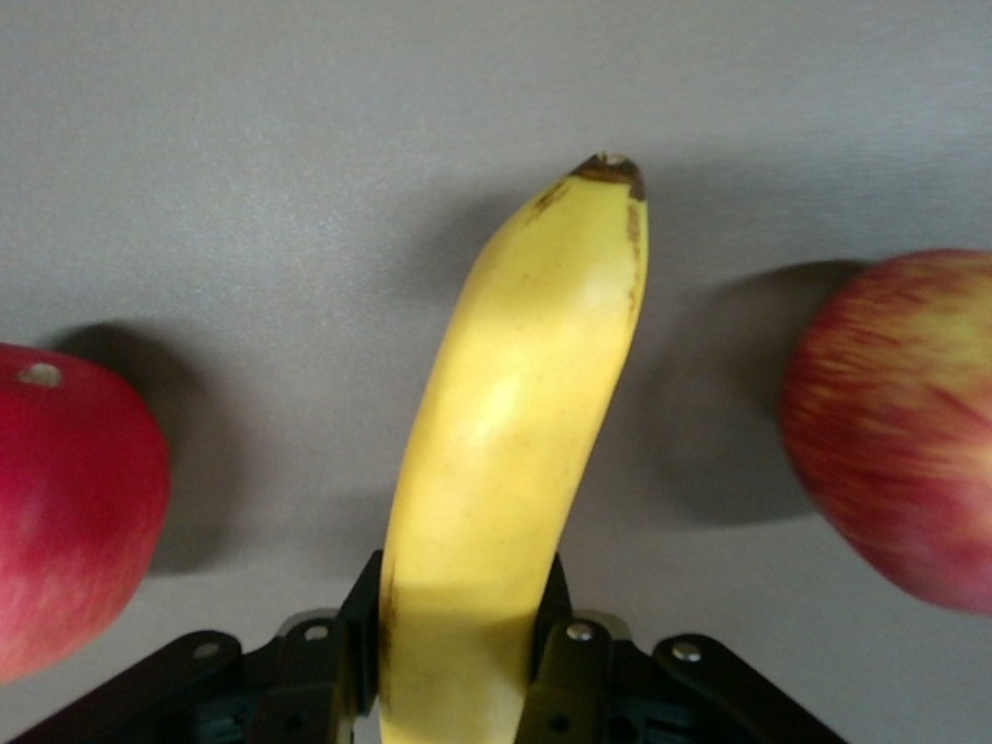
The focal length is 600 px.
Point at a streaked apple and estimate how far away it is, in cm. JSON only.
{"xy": [898, 419], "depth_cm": 10.9}
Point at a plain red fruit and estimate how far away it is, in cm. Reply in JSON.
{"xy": [61, 512], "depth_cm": 12.0}
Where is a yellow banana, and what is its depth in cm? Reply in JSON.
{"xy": [521, 419], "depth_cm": 11.2}
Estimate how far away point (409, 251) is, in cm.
16.2
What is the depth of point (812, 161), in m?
0.153
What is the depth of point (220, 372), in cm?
17.1
